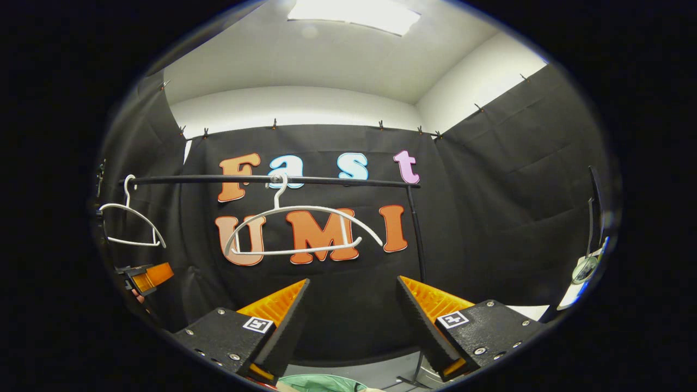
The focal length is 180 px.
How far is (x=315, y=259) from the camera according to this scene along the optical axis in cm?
85.5

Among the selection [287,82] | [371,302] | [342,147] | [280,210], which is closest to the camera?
[280,210]

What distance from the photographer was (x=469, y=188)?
108.8 centimetres

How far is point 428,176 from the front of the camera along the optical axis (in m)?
1.217

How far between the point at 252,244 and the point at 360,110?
1943 mm

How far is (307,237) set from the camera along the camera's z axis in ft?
2.936

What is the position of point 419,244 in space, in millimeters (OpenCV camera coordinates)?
(212, 155, 490)

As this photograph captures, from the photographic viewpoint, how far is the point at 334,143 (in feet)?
3.603

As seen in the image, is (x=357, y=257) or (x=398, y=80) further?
(x=398, y=80)

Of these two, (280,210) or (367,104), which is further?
(367,104)

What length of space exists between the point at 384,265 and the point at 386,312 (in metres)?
0.340

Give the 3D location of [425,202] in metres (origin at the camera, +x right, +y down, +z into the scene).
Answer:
(0.523, 0.021, 1.133)

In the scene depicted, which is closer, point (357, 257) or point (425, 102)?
point (357, 257)

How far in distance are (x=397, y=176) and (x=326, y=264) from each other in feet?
2.540

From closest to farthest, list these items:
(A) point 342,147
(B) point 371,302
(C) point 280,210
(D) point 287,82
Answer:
1. (C) point 280,210
2. (B) point 371,302
3. (A) point 342,147
4. (D) point 287,82

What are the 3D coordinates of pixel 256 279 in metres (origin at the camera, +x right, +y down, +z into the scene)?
(-0.505, 0.491, 0.762)

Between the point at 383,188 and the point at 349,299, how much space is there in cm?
78.3

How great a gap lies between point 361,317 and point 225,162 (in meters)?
1.351

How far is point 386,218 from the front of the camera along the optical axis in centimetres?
102.5

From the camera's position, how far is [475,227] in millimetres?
1009

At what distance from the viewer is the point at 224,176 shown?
1.045 feet

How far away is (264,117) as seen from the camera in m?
1.501

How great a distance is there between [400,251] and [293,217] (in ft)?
2.151
